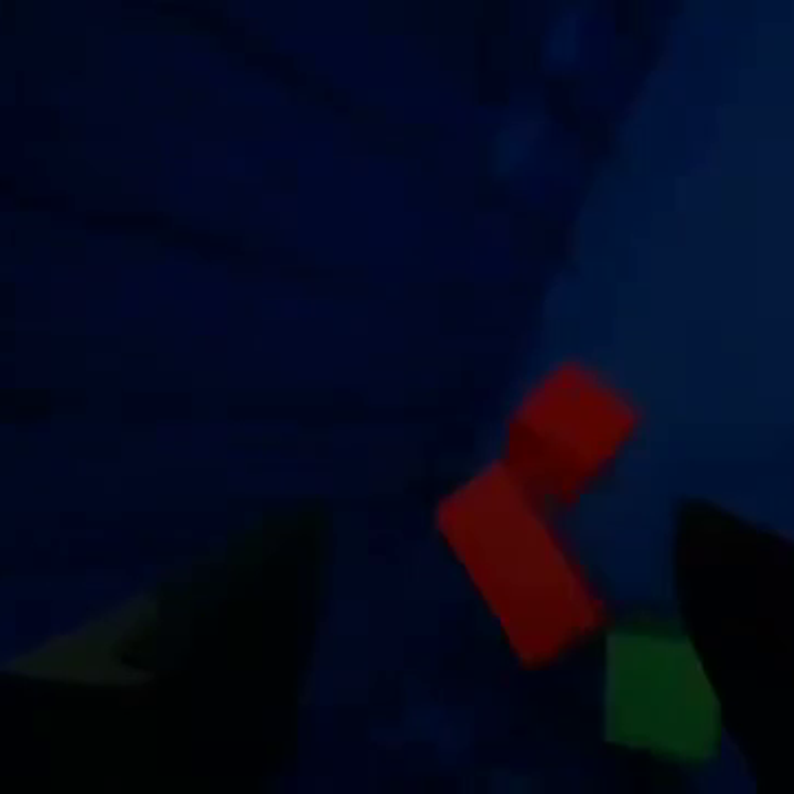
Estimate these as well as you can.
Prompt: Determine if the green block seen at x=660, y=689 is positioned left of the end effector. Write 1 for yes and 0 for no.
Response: 0

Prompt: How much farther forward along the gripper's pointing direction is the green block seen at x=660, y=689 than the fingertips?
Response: Approx. 59 mm.

